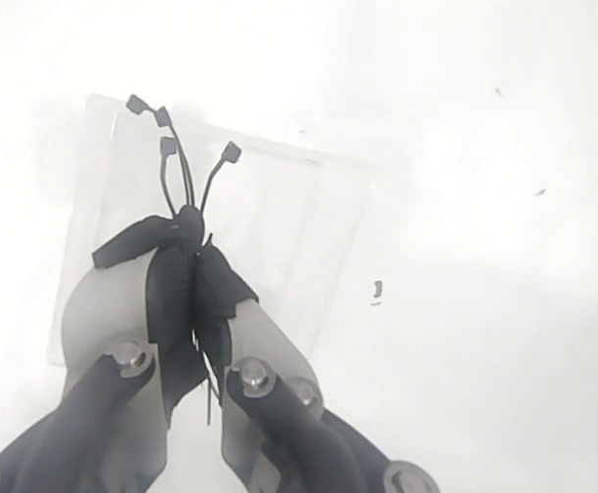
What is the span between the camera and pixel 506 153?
0.684 ft

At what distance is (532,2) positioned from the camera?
0.641ft

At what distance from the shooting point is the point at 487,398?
239 mm

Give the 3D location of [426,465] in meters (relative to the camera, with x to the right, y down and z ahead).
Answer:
(0.060, 0.113, 0.242)

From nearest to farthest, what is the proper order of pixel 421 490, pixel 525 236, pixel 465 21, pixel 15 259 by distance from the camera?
pixel 421 490
pixel 15 259
pixel 465 21
pixel 525 236

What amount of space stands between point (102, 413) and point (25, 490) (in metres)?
0.019

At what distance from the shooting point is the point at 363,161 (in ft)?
0.634

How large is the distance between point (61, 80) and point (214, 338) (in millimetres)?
122

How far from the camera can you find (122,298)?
0.102 metres

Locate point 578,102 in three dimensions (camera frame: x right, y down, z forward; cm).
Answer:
(10.6, -5.7, 21.1)

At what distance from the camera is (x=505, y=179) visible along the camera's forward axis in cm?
21.1

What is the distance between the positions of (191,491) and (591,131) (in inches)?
9.60

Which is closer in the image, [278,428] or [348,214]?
[278,428]

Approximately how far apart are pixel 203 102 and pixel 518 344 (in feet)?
0.601

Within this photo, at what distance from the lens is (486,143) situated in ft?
0.673

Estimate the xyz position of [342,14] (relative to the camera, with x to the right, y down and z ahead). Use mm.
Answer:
(12, -87, 177)

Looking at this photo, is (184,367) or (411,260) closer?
(184,367)

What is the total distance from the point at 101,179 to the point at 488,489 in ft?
0.824

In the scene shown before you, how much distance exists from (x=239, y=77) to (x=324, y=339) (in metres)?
0.121

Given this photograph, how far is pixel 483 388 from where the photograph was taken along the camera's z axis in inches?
9.31

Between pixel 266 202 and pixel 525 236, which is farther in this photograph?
pixel 525 236

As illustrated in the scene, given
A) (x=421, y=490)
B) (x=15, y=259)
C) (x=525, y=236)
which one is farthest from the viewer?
(x=525, y=236)

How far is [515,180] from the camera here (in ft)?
0.697
